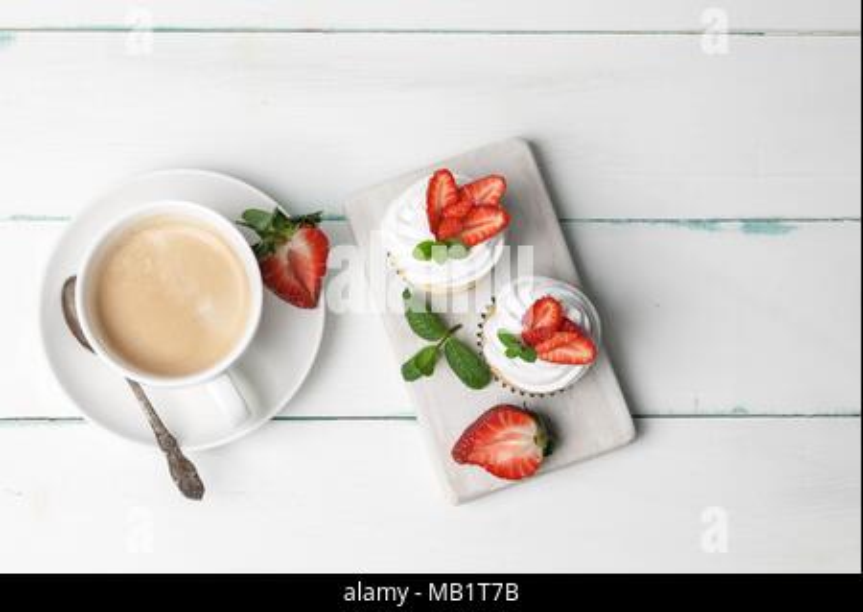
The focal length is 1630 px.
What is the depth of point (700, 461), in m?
0.90
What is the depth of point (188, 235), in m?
0.84
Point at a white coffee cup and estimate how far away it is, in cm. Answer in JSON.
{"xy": [213, 373], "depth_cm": 81.7}
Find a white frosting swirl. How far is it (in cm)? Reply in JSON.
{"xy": [419, 231], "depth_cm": 84.9}
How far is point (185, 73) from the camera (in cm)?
90.6
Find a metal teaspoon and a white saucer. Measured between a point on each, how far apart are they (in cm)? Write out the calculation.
Metal teaspoon: pixel (156, 424), depth ≈ 84.3 cm
White saucer: pixel (192, 403), depth ≈ 85.8 cm
Offset across the image ≈ 1.9 cm
Depth offset = 85.8 − 84.3 = 1.5 cm
Straight-line distance = √(offset across the image² + depth offset²) = √(1.9² + 1.5²) = 2.4 cm
